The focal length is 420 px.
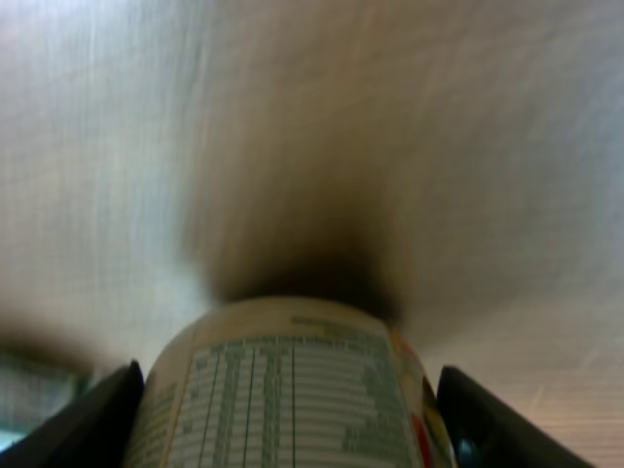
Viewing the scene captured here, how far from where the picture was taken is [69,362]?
144 mm

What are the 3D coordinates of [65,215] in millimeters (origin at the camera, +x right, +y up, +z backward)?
(-55, 4, -91)

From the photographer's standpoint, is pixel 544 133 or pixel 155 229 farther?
pixel 155 229

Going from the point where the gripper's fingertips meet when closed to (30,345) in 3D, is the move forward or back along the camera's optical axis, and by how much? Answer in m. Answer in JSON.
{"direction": "forward", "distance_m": 0.044}

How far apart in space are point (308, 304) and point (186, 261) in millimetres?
33

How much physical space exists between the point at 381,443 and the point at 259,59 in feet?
0.20

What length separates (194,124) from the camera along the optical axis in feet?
0.24

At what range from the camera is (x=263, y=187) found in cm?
8.0

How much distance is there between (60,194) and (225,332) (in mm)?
47

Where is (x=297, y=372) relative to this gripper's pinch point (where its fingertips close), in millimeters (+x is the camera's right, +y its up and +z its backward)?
(2, 12, 26)

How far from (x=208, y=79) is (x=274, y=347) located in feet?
0.15

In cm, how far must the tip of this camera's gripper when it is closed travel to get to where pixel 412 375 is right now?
2.9

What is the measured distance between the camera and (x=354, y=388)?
0.226 feet

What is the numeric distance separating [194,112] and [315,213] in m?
0.03

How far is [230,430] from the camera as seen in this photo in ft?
0.20

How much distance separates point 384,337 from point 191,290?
51 mm

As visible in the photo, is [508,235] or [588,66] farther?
[508,235]

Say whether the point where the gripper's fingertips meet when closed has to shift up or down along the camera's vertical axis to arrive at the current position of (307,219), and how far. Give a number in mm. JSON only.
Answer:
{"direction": "up", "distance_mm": 37}

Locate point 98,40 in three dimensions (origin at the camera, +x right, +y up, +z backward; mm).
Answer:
(-33, 30, -63)

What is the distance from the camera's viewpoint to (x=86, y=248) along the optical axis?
3.91 inches

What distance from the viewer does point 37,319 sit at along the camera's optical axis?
12.5 cm

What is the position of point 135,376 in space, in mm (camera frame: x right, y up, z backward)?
(-37, -30, -86)

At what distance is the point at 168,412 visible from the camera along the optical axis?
69 millimetres

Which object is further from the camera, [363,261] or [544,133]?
[363,261]

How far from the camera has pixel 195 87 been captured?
0.220 ft
